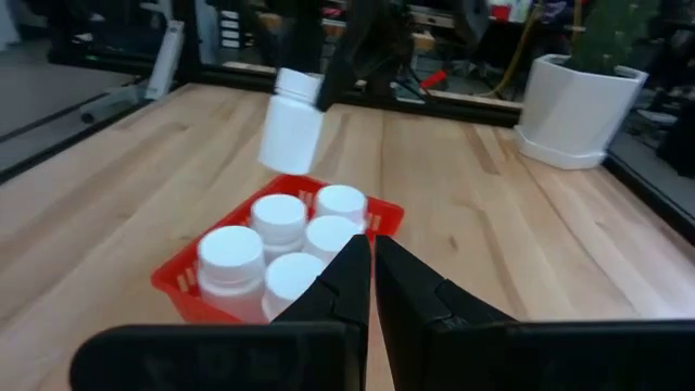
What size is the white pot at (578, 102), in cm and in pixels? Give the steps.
Physical size ~ 13.4 cm
Edges: (562, 167), (589, 74)
Size in pixels = sqrt((589 - 562)**2 + (167 - 74)**2) = 97 px
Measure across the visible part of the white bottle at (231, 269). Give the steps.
Physical size ~ 5.1 cm
Edges: (231, 226), (231, 313)
Size in pixels = 313 - 226 = 87 px
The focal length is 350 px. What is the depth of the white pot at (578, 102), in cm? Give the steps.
Distance = focal length * physical size / size in pixels = 350 * 13.4 / 97 = 48.4 cm
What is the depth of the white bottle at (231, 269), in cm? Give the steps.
Distance = focal length * physical size / size in pixels = 350 * 5.1 / 87 = 20.5 cm
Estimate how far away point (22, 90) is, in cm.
266.4
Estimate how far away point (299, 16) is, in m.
0.257
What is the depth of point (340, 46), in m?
0.237
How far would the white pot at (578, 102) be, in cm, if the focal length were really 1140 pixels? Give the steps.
Distance = focal length * physical size / size in pixels = 1140 * 13.4 / 97 = 157.5 cm
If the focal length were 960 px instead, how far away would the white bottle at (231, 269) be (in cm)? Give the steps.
Distance = focal length * physical size / size in pixels = 960 * 5.1 / 87 = 56.3 cm
